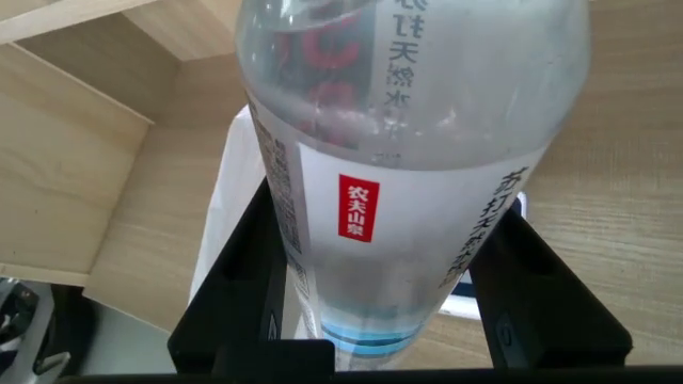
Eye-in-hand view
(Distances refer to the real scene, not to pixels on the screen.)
The distance from pixel column 144, row 133 to pixel column 34, row 186 is 0.190 m.
The extra depth of pixel column 89, row 242 over pixel column 628, row 100 is 0.254 m.
Looking through the camera, pixel column 33, row 188 is about 0.523 m away.
In camera coordinates, pixel column 144, row 133 has a depth of 0.653 m.
Looking at pixel column 34, row 186 and pixel column 667, row 126, the one further back is pixel column 34, row 186.
The distance separating pixel column 89, row 242 and pixel column 628, row 100 is roughly 0.786 m.
In camera coordinates, pixel column 565, row 350 has a depth of 0.064 m.
